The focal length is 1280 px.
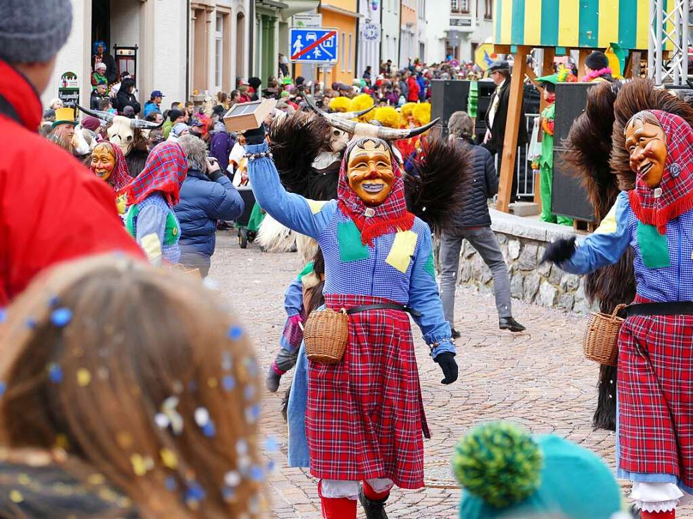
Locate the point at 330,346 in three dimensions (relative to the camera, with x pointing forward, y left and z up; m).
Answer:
(5.20, 0.06, -0.35)

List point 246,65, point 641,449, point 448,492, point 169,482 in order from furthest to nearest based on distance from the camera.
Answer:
point 246,65, point 448,492, point 641,449, point 169,482

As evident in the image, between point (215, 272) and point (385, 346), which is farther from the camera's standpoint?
point (215, 272)

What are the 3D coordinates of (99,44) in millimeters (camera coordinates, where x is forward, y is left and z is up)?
(24766, 4800, 4169)

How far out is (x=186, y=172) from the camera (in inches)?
331

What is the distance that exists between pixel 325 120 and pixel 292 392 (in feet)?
5.65

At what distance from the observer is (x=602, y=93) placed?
6.17 metres

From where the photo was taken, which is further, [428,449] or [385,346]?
[428,449]

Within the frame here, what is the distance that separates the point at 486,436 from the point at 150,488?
85 centimetres

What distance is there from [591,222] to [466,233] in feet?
5.63

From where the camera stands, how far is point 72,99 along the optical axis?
1684 centimetres

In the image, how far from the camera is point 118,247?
1998 millimetres

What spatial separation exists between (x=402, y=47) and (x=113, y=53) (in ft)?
156

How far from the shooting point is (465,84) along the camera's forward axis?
1720cm

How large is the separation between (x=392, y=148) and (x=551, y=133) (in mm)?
7315

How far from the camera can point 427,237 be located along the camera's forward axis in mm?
5520

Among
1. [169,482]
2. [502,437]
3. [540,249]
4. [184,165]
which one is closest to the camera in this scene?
[169,482]

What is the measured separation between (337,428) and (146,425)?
3811mm

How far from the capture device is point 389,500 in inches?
243

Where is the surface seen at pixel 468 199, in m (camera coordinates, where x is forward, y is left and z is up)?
(10.21, -0.98, 0.48)

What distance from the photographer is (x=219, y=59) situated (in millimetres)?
34625

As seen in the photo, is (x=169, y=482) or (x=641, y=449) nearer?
(x=169, y=482)

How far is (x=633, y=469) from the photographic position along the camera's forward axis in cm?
502
